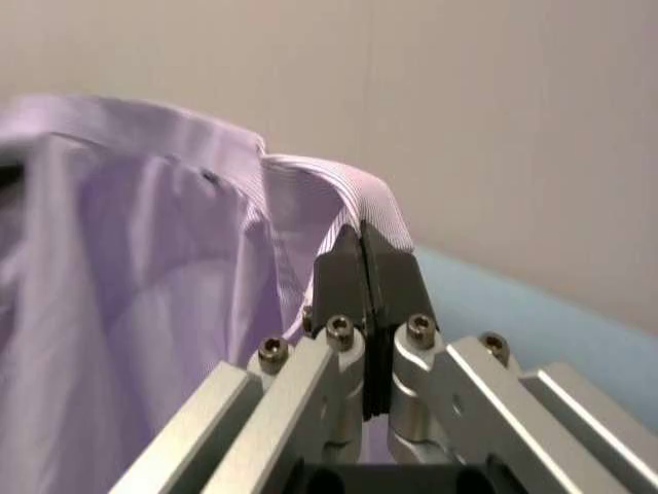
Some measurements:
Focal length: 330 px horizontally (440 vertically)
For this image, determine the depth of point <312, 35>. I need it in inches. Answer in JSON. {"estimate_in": 23.8}
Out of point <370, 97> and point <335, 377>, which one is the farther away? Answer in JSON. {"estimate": "point <370, 97>"}
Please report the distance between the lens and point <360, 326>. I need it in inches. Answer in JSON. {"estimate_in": 3.8}
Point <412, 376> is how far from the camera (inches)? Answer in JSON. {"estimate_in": 3.5}
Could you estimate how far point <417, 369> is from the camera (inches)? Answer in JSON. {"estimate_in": 3.4}
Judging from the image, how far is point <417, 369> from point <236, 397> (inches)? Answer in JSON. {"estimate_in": 1.8}
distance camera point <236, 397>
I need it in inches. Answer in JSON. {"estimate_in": 2.9}
